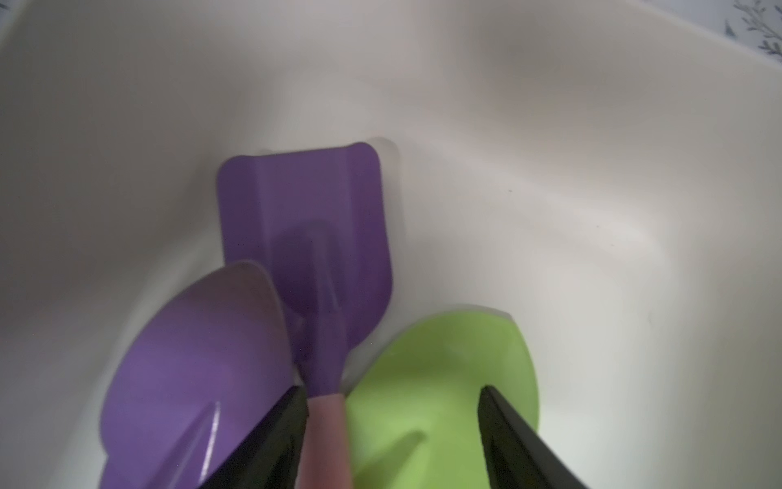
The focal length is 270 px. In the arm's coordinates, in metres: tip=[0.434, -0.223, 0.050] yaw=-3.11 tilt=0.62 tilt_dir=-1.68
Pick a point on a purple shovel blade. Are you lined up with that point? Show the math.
Purple shovel blade: at (302, 218)
Going straight down, the gripper lands at: (384, 372)
Gap right in the picture ~ -0.038 m
Gap up in the picture ~ 0.065 m
Picture right, in the arm's axes = (cos(yaw), sin(yaw)) = (cos(-3.11), sin(-3.11)) = (-1.000, -0.032)
Picture up, in the arm's axes = (-sin(yaw), cos(yaw)) = (0.032, -1.000)
Move = gap right * picture right + gap up * picture up = -0.038 * (-1.000, -0.032) + 0.065 * (0.032, -1.000) = (0.040, -0.064) m
Goal = tip + move = (0.434, -0.223) + (0.040, -0.064) = (0.474, -0.287) m
Length of the move = sqrt(0.040**2 + (-0.064)**2) = 0.075 m
Lined up (within 0.02 m)? 0.075 >= 0.02, so no
